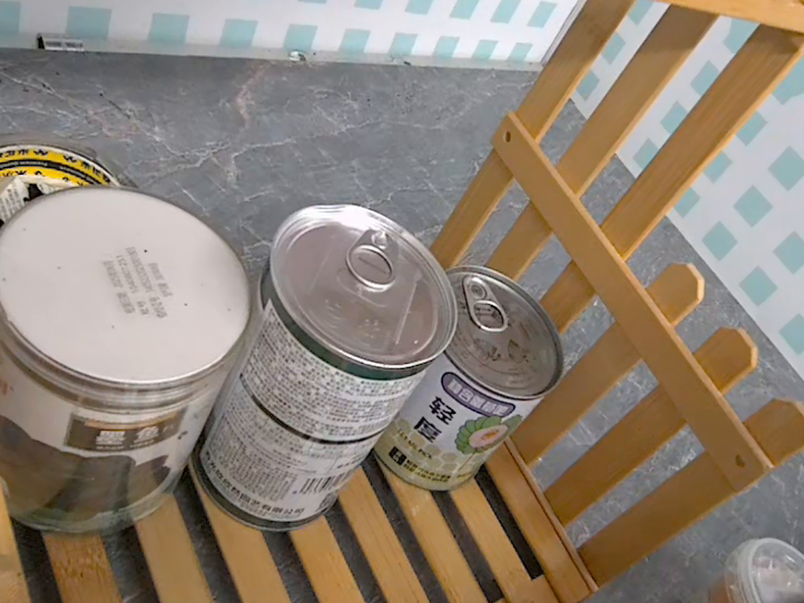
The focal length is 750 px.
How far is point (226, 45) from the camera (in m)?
0.615
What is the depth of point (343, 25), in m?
0.673
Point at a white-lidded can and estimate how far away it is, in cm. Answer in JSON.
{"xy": [355, 326], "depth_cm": 26.5}
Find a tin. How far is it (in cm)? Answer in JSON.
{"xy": [503, 359], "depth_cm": 35.2}
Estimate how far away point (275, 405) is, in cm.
27.7
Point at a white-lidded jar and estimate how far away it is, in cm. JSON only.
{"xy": [117, 304], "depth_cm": 24.5}
